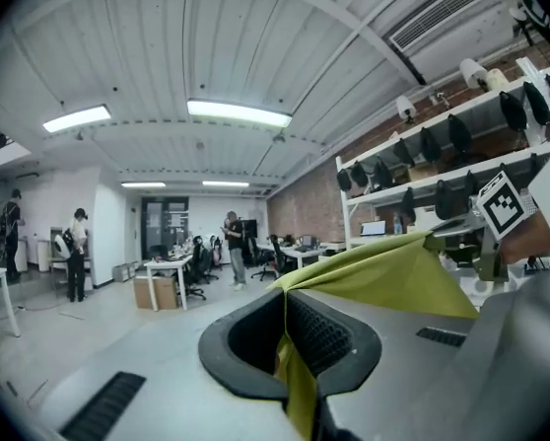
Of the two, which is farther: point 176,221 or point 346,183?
point 176,221

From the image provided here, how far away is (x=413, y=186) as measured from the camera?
85.2 cm

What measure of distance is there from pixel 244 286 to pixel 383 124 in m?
3.76

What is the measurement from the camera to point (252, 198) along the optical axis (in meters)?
5.30

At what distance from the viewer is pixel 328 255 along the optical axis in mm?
2207

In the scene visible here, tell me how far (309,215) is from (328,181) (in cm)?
95.1

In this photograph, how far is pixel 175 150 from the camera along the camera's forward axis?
2562mm

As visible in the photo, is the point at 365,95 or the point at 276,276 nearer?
the point at 365,95

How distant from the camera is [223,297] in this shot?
2511 millimetres

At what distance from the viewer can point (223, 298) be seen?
246.8 centimetres

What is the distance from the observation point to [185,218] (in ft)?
15.24

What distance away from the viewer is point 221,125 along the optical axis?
2.10m

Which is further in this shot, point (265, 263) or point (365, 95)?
point (265, 263)

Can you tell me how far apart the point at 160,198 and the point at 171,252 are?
273.4 cm

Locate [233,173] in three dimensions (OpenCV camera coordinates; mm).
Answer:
(-1188, -1331, 4023)

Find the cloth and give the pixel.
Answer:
[292,372]

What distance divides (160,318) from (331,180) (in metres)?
3.57

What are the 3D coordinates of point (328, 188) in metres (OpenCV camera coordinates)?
(1.030, -0.606, 2.720)
